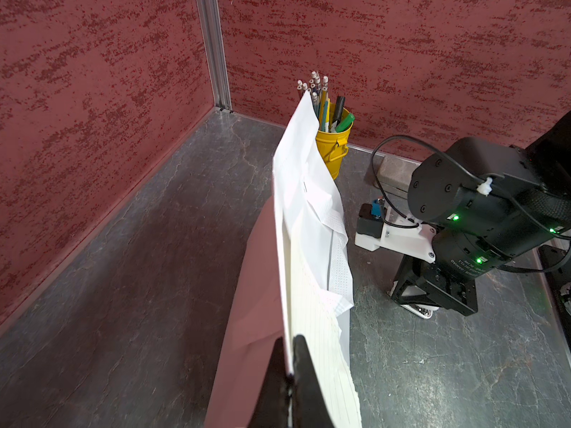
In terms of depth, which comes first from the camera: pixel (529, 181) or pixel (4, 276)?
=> Pixel (529, 181)
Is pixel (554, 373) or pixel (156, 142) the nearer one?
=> Pixel (554, 373)
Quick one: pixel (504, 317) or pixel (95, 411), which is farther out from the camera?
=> Pixel (504, 317)
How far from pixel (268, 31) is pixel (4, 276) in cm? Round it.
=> 60 cm
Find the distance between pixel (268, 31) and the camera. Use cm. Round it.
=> 53 cm
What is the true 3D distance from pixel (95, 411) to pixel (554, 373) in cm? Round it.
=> 57 cm
